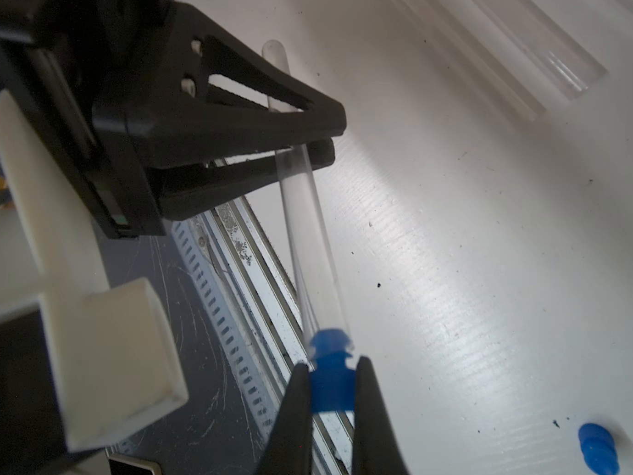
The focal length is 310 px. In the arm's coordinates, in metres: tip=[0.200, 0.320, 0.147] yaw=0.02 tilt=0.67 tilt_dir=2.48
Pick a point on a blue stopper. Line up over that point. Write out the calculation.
Blue stopper: at (596, 440)
Spot straight below the gripper: (431, 272)
Error right in the image ~ 0.090 m
Error up in the image ~ -0.070 m
Image right, in the arm's axes = (cos(yaw), sin(yaw)) = (cos(0.02), sin(0.02)) = (1.000, 0.020)
Image up, in the arm's axes = (-sin(yaw), cos(yaw)) = (-0.020, 1.000)
Move = error right * image right + error up * image up = 0.090 * (1.000, 0.020) + (-0.070) * (-0.020, 1.000) = (0.091, -0.068) m
New position = tip + move = (0.200, 0.320) + (0.091, -0.068) = (0.291, 0.252) m
Length of the move = sqrt(0.091**2 + (-0.068)**2) = 0.114 m
Lined up already (within 0.02 m)? 0.114 >= 0.02, so no
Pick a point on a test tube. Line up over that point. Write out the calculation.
Test tube: at (571, 69)
Spot straight below the gripper: (431, 272)
Error right in the image ~ 0.070 m
Error up in the image ~ 0.115 m
Image right, in the arm's axes = (cos(yaw), sin(yaw)) = (cos(0.02), sin(0.02)) = (1.000, 0.020)
Image up, in the arm's axes = (-sin(yaw), cos(yaw)) = (-0.020, 1.000)
Move = error right * image right + error up * image up = 0.070 * (1.000, 0.020) + 0.115 * (-0.020, 1.000) = (0.068, 0.116) m
New position = tip + move = (0.200, 0.320) + (0.068, 0.116) = (0.268, 0.436) m
Length of the move = sqrt(0.068**2 + 0.116**2) = 0.134 m
Lined up already (within 0.02 m)? 0.134 >= 0.02, so no
